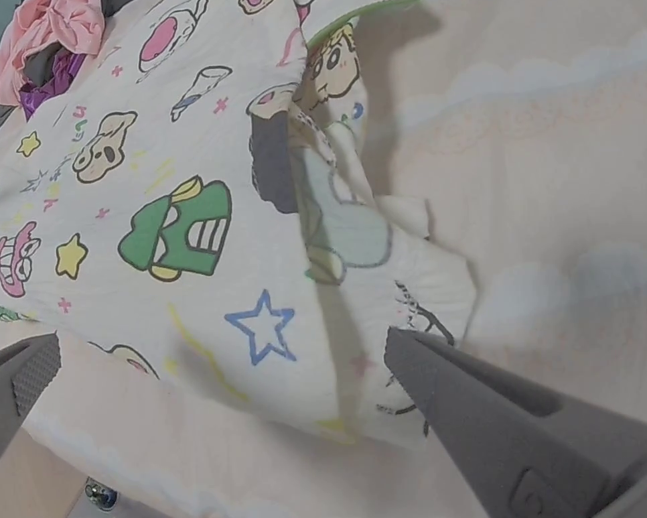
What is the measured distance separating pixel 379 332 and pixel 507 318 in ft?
0.129

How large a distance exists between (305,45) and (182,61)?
0.069m

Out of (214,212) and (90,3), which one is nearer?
(214,212)

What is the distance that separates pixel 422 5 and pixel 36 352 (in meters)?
0.214

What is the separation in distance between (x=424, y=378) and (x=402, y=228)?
0.053m

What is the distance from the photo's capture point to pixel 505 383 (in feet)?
0.239

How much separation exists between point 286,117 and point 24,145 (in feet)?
0.779

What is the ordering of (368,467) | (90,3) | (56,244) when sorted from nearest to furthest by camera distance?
(368,467) → (56,244) → (90,3)

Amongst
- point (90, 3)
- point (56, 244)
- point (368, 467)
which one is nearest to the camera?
point (368, 467)

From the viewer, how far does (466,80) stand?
0.428 feet

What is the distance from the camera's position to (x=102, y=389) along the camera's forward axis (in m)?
0.152

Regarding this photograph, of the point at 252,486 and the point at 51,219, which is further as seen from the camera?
the point at 51,219

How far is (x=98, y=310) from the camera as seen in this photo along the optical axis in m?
0.123

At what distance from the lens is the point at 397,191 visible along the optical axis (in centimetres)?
13.1

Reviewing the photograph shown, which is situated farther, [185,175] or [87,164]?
[87,164]

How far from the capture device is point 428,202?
125 mm

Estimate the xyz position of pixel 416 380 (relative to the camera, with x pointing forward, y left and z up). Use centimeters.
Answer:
(9.3, -2.5, -3.1)

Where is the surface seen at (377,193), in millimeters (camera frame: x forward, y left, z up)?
(134, -21, 24)

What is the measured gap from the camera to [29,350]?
69 mm

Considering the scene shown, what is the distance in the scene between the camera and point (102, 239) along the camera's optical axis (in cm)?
12.4

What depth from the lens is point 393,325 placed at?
11.7 cm

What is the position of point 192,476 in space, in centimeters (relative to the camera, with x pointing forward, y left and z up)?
(12.7, 4.5, -9.0)

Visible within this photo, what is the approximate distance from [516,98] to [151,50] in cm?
18.5
